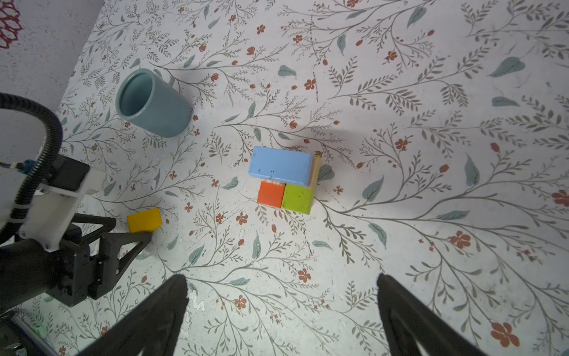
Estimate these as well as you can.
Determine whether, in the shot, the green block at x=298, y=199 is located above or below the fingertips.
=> Above.
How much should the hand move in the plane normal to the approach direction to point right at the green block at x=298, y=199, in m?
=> Right by 0.019 metres, down by 0.029 metres.
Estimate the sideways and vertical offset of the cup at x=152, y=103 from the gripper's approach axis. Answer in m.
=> Left by 0.176 metres, up by 0.046 metres.
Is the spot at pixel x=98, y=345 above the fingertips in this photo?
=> No.
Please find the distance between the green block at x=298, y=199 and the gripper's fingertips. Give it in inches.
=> 4.7 inches.
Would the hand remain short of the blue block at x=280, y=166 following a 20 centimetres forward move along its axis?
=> No.
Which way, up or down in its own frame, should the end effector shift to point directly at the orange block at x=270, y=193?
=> Down.
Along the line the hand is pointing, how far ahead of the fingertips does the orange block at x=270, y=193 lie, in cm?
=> 12.6 centimetres.
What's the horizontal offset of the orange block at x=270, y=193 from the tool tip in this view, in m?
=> Left by 0.011 metres.
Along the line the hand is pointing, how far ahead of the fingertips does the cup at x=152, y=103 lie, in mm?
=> 225 millimetres.
